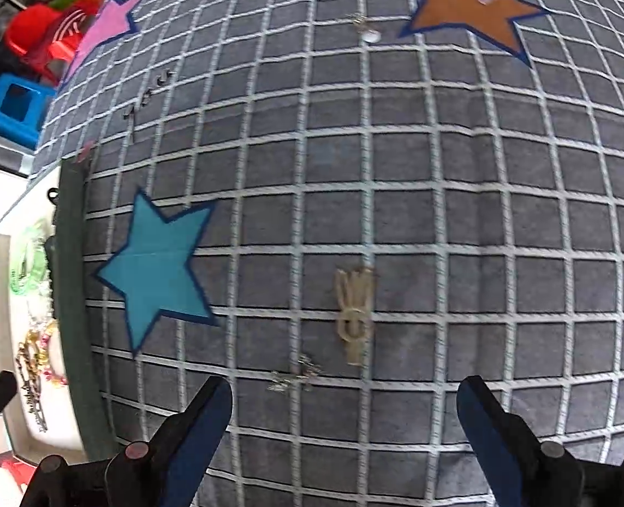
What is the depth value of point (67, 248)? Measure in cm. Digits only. 24.2
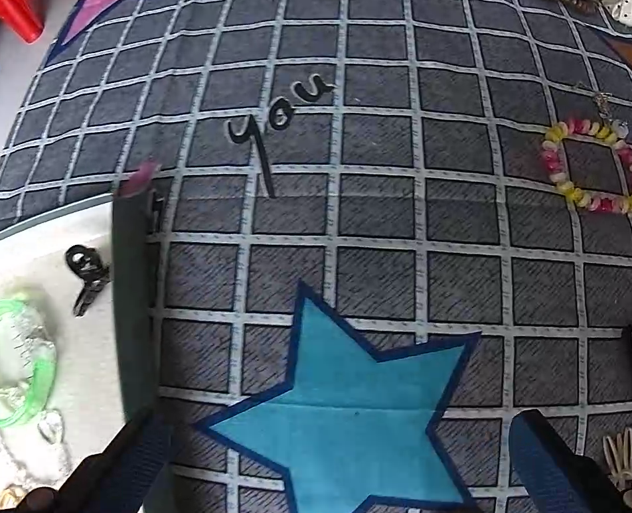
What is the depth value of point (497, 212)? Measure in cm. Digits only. 19.2
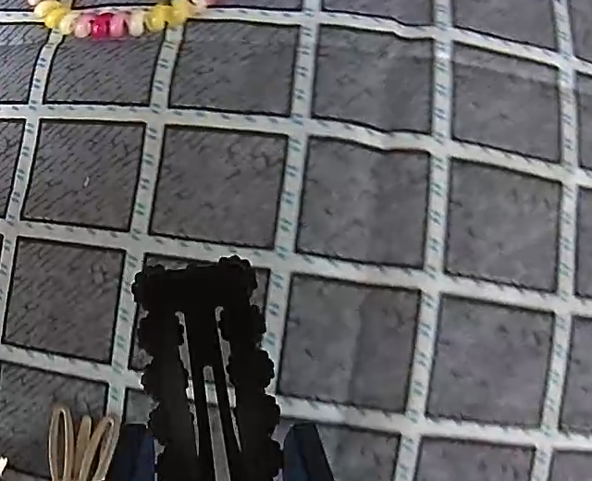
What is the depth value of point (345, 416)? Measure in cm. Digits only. 14.9
